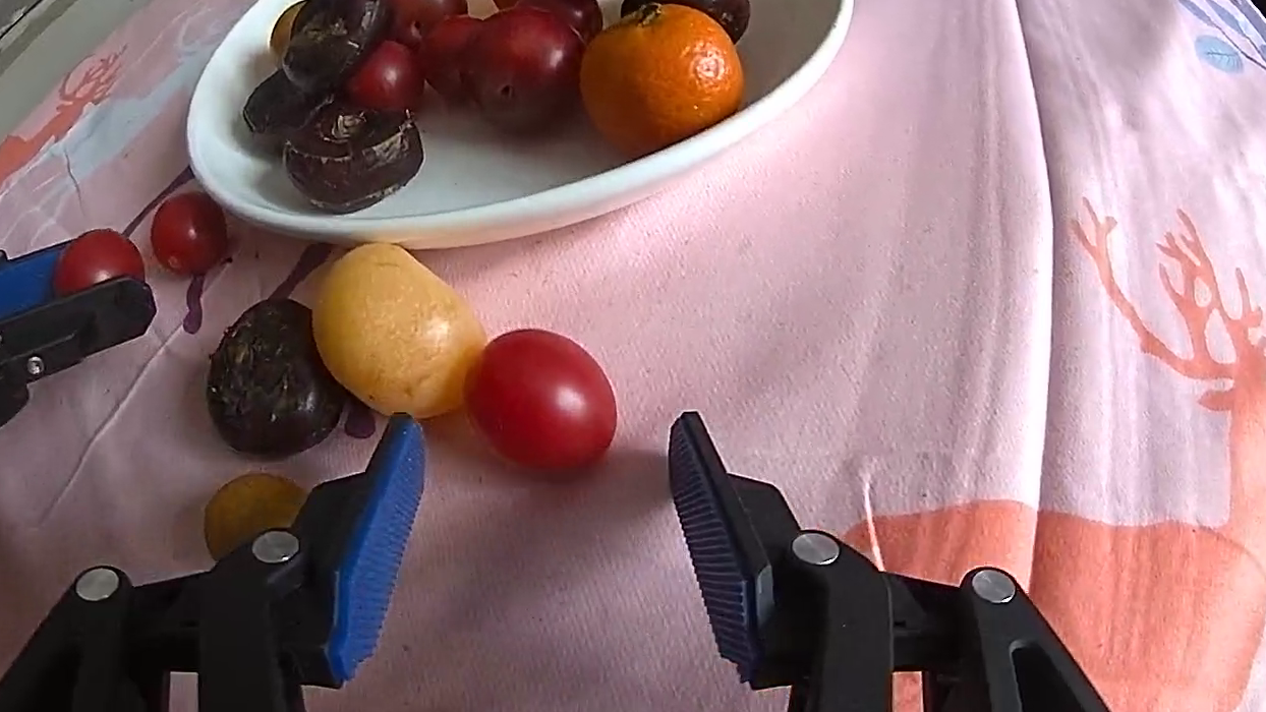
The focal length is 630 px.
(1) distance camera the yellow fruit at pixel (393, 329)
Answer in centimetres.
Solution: Looks like 12.9 cm.
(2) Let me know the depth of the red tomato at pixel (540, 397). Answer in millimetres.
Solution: That's 122 mm.
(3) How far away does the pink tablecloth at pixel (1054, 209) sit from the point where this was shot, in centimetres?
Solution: It's roughly 14.1 cm from the lens.
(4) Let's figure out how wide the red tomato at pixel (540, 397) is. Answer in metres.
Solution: It's about 0.033 m across.
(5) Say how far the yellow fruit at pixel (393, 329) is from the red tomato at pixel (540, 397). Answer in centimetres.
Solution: It's about 3.5 cm.
